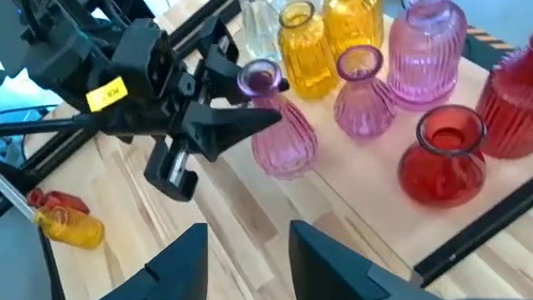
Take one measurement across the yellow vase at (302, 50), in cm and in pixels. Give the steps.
True size ≈ 4.8 cm
Endpoints: (283, 56), (327, 44)
Size in pixels = √((327 − 283)² + (56 − 44)²) = 46 px
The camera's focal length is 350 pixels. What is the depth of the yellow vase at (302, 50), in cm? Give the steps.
Distance from the camera = focal length × true size ÷ size in pixels = 350 × 4.8 ÷ 46 = 36.5 cm
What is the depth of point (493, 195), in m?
0.311
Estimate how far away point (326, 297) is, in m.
0.076
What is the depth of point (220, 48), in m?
0.321
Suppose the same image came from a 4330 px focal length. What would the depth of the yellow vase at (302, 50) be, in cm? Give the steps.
Distance from the camera = focal length × true size ÷ size in pixels = 4330 × 4.8 ÷ 46 = 451.8 cm
